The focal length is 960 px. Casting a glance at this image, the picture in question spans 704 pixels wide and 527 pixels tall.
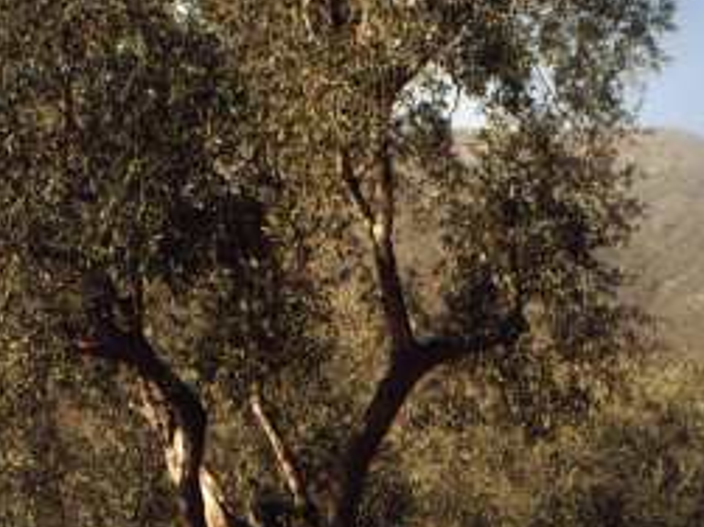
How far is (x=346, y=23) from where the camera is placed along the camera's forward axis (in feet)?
40.9

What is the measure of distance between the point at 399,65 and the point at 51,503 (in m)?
9.61

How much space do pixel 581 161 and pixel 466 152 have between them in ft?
4.92

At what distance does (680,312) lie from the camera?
46.2 m

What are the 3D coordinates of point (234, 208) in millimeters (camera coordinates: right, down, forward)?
(-1599, -741, 12992)

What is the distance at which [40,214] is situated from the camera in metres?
11.9

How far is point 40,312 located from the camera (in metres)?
12.5

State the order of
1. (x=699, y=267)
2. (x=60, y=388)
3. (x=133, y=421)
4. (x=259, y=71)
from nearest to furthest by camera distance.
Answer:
(x=259, y=71)
(x=60, y=388)
(x=133, y=421)
(x=699, y=267)

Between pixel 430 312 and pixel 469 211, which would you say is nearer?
pixel 469 211

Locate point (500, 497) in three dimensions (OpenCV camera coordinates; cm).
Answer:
(338, 531, 2294)

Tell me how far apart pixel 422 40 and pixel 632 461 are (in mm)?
13921

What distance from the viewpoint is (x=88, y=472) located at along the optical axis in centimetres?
1899

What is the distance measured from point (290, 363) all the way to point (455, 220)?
11.0ft

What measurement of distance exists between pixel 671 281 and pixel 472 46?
41945mm

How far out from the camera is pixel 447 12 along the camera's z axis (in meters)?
11.7

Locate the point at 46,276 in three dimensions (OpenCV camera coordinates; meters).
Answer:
(-3.94, 0.17, 12.29)

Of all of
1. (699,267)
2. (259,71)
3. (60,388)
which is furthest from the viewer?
(699,267)

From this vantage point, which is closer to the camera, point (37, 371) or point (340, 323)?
point (37, 371)

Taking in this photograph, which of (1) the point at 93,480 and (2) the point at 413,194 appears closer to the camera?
(2) the point at 413,194

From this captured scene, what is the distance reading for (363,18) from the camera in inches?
465

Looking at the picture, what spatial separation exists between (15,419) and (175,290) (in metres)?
3.00

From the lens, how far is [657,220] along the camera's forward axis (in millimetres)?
63076

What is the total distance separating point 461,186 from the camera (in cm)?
1285
